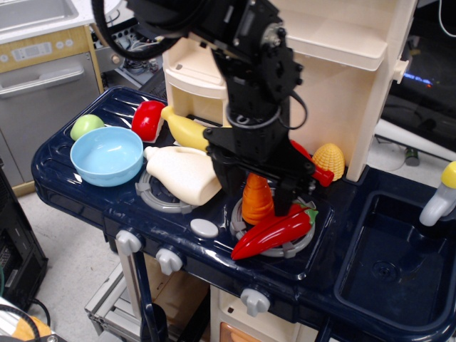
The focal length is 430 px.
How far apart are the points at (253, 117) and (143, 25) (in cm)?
12.1
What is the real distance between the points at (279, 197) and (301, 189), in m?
0.02
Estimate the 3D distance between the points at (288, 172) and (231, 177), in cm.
6.5
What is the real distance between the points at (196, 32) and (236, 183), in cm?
21.0
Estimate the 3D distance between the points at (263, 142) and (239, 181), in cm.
9.3
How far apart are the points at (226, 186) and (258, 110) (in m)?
0.11
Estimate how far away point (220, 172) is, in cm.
37.9
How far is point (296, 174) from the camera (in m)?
0.34
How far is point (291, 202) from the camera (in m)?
0.36
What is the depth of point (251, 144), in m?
0.33
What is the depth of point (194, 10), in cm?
19.7
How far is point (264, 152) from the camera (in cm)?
33.3
